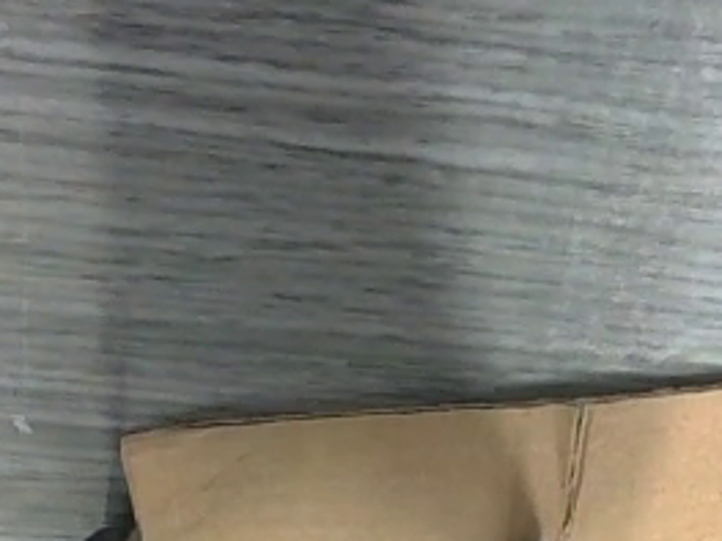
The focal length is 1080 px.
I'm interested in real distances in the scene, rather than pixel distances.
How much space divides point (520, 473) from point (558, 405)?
1.1cm

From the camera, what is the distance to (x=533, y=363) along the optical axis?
0.448 ft

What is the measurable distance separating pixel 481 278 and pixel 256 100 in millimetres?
34

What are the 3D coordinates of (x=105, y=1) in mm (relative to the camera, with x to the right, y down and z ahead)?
(-26, -27, 113)

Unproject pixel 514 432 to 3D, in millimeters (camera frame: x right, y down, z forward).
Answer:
(20, 21, 139)

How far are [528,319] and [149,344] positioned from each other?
4.6 centimetres

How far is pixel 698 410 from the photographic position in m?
0.140

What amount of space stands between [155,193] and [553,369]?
0.054m

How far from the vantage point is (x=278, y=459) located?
13.9cm

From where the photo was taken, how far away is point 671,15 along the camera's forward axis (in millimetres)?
118

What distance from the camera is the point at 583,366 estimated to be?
0.137 meters

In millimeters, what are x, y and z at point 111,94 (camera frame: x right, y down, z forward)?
(-27, -18, 117)

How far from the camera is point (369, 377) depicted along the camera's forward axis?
135 millimetres

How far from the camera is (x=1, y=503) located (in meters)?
0.140

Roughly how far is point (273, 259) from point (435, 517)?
0.143 feet

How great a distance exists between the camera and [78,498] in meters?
0.140

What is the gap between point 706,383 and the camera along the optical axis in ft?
0.460

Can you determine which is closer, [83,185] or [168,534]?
[83,185]

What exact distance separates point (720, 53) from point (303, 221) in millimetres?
49
